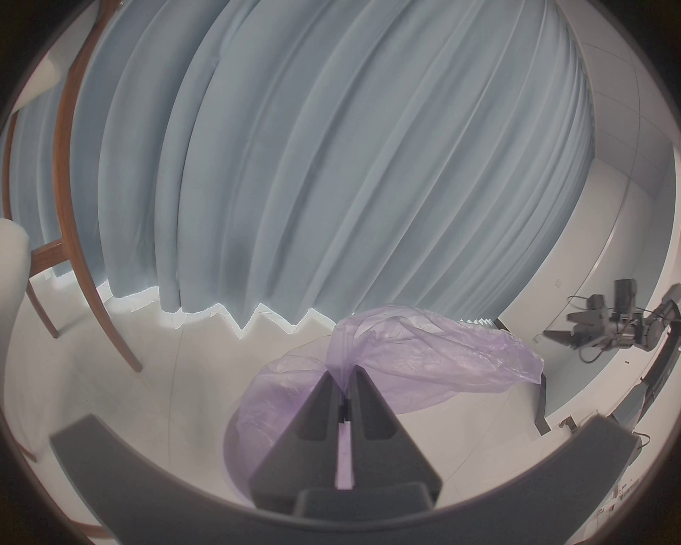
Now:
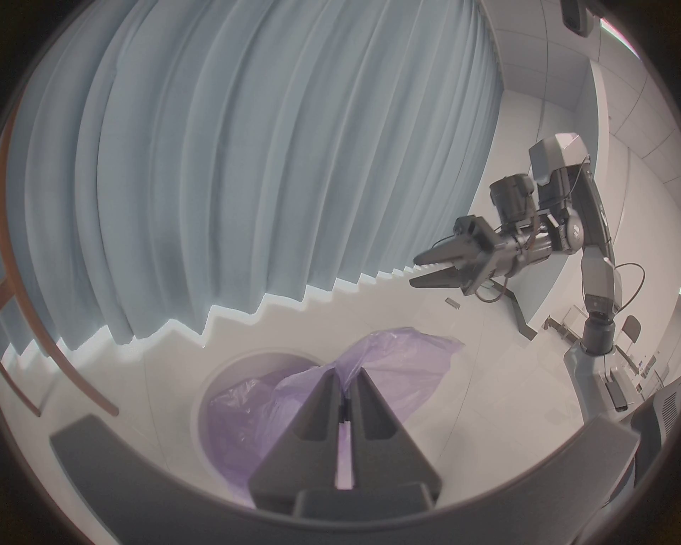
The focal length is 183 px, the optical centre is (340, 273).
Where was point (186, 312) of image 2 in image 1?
[235, 303]
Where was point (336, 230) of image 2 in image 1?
[398, 272]
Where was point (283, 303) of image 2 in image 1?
[324, 323]
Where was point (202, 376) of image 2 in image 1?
[230, 366]
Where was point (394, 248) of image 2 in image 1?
[445, 300]
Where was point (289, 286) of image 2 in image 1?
[335, 311]
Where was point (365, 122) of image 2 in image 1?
[457, 176]
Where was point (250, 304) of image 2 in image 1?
[296, 317]
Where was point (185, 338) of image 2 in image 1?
[226, 324]
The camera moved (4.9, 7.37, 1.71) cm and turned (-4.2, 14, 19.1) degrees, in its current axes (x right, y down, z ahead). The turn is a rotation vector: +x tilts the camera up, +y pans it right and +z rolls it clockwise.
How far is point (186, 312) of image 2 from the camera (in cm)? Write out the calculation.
Same point in image 1: (235, 303)
Lens distortion: too large to triangulate
Estimated depth ≈ 43.0 cm
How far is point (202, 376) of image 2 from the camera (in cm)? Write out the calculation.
Same point in image 1: (230, 366)
Lens distortion: too large to triangulate
Estimated depth ≈ 38.1 cm
